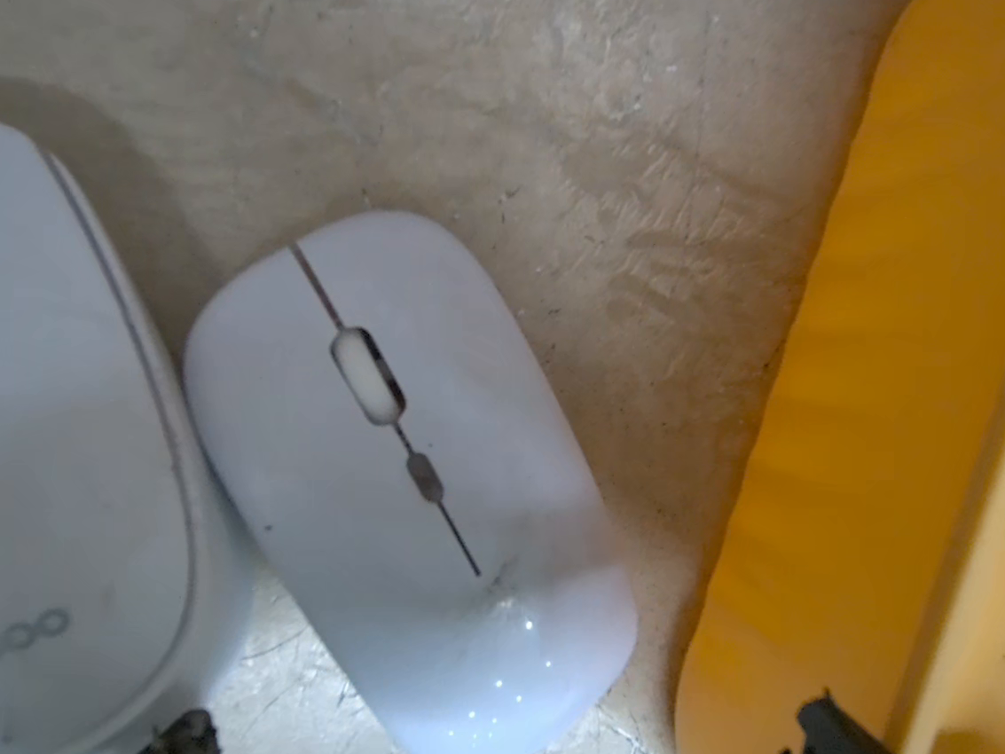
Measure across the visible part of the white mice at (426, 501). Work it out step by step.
Actual size ≈ 9.4 cm
Opposite edges: (280, 251), (561, 732)
Apparent size = √((561 − 280)² + (732 − 251)²) = 557 px
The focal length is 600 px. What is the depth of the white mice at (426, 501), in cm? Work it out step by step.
Distance from the camera = focal length × actual size / apparent size = 600 × 9.4 / 557 = 10.1 cm
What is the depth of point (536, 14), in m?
0.121
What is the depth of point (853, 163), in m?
0.148
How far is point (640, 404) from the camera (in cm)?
14.2
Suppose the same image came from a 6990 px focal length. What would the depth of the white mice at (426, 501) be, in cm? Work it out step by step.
Distance from the camera = focal length × actual size / apparent size = 6990 × 9.4 / 557 = 118.0 cm
